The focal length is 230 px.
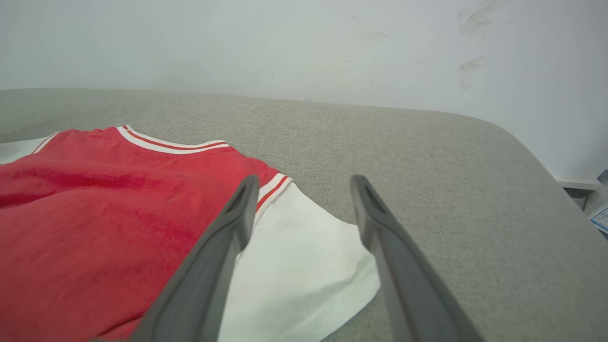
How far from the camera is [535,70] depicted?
469 mm

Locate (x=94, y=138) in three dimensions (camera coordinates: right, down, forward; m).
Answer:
(-0.254, -0.037, 0.272)

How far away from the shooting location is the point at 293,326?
0.146m

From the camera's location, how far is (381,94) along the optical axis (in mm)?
550

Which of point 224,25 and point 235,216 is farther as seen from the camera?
point 224,25

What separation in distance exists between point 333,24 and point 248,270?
48.9cm

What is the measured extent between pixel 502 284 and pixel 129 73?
0.813 metres

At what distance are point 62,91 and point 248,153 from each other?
461mm

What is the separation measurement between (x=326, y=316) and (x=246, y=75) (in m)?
0.546

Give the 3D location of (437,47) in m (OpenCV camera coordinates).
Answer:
(0.278, -0.253, 0.470)

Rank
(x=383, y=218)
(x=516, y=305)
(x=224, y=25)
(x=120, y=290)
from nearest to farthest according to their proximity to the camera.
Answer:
1. (x=383, y=218)
2. (x=120, y=290)
3. (x=516, y=305)
4. (x=224, y=25)

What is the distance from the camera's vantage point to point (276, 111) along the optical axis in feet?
1.166

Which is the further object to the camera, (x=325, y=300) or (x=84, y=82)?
(x=84, y=82)

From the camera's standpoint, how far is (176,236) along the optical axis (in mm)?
163

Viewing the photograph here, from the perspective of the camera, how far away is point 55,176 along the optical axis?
0.638 feet

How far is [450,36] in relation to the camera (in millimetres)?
454

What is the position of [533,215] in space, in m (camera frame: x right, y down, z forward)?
(0.227, 0.046, 0.218)

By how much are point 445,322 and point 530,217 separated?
0.248 m

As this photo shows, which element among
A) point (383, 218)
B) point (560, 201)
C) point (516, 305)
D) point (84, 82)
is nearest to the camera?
point (383, 218)

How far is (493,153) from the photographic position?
292 mm

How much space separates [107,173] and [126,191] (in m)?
0.028

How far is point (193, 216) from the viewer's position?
17.6 cm

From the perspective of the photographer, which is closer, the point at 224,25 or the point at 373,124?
the point at 373,124
